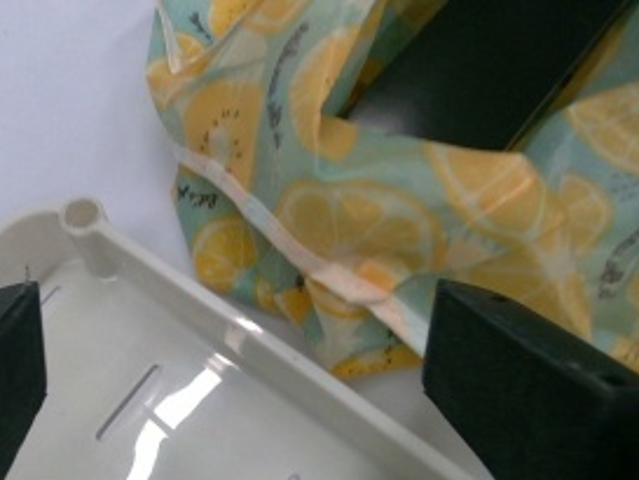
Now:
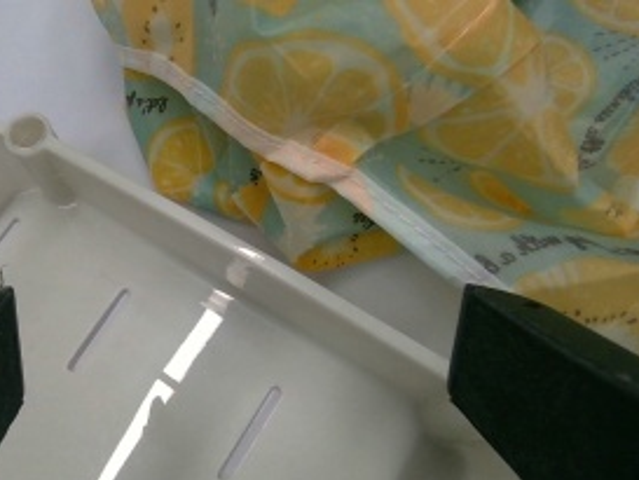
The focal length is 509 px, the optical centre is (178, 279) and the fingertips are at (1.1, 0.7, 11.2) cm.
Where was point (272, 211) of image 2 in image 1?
[314, 320]
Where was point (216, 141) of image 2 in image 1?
[261, 243]
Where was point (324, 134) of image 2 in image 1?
[365, 262]
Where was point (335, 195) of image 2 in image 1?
[372, 316]
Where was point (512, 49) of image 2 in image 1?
[543, 221]
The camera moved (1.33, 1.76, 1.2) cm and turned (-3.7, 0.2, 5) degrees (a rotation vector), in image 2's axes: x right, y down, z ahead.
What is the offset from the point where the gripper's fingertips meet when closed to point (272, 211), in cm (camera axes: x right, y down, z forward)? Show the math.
Match in image 1: (314, 320)
Lens distortion: small
With the camera's turn undone = (314, 320) rotated by (3.7, -0.2, -5) degrees = (313, 275)
Disparity in y = 275 - 211 = 64 px
Pixels from centre = 275 - 279 = -4 px
Depth = (focal length × move down - pixels from centre × move ahead) / disparity = (509 × 1.76 - (-4) × 1.2) / 64 = (895.84 - (-4.8)) / 64 = 900.64 / 64 = 14.1 cm
Right of the camera = (x - centre x) × depth / focal length = (272 - 178) × 14.1 / 509 = 2.6 cm
Down from the camera = (y - centre y) × depth / focal length = (211 - 279) × 14.1 / 509 = -1.9 cm
From the fingertips = (right, down, depth) - fingertips = (2.6, -1.9, 14.1) - (1.1, 0.7, 11.2) = (1.5, -2.6, 2.9) cm
Between the fingers? no
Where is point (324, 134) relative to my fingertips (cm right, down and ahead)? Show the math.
Match in image 1: (365, 262)
Lens distortion: small
With the camera's turn undone = (365, 262) rotated by (3.7, -0.2, -5) degrees = (360, 213)
Disparity in y = 213 - 134 = 79 px
Pixels from centre = 213 - 279 = -66 px
Depth = (focal length × move down - pixels from centre × move ahead) / disparity = (509 × 1.76 - (-66) × 1.2) / 79 = (895.84 - (-79.2)) / 79 = 975.04 / 79 = 12.3 cm
Right of the camera = (x - centre x) × depth / focal length = (324 - 178) × 12.3 / 509 = 3.5 cm
Down from the camera = (y - centre y) × depth / focal length = (134 - 279) × 12.3 / 509 = -3.5 cm
From the fingertips = (right, down, depth) - fingertips = (3.5, -3.5, 12.3) - (1.1, 0.7, 11.2) = (2.4, -4.2, 1.1) cm
Between the fingers? no
